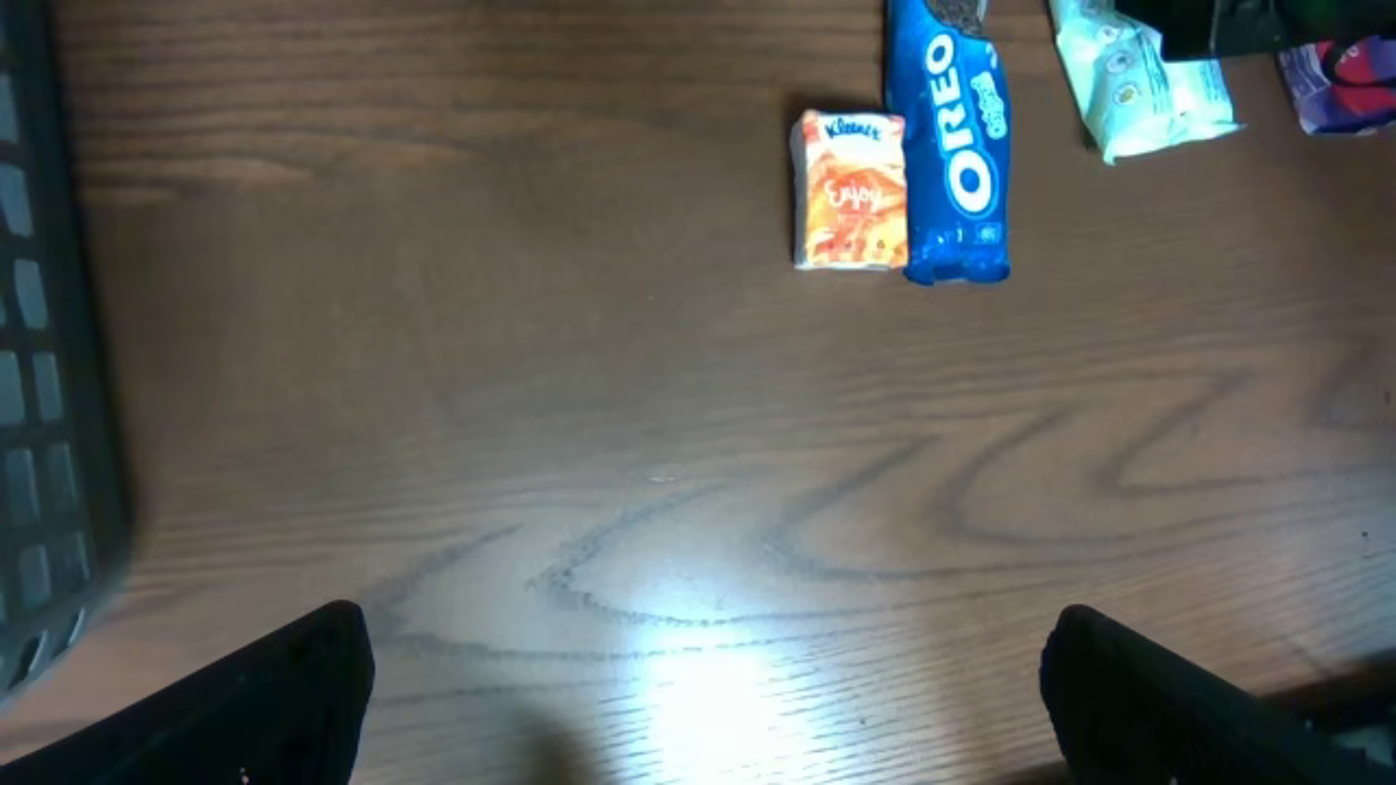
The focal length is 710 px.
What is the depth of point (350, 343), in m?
0.34
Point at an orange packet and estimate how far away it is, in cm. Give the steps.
Position in the image: (845, 145)
Endpoints: (847, 115), (853, 267)
Size in pixels = sqrt((853 - 847)**2 + (267 - 115)**2) = 152 px
Real size ~ 7.2 cm
Distance from the camera = focal length * real size / size in pixels = 710 * 7.2 / 152 = 33.6 cm
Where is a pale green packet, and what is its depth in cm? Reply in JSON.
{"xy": [1150, 101], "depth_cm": 36.9}
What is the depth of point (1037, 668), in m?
0.40
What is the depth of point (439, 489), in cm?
34.4
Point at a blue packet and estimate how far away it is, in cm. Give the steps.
Position in the image: (947, 86)
Endpoints: (904, 142), (1008, 142)
Size in pixels = 1008 - 904 = 104 px
Real size ~ 5.0 cm
Distance from the camera = focal length * real size / size in pixels = 710 * 5.0 / 104 = 34.1 cm
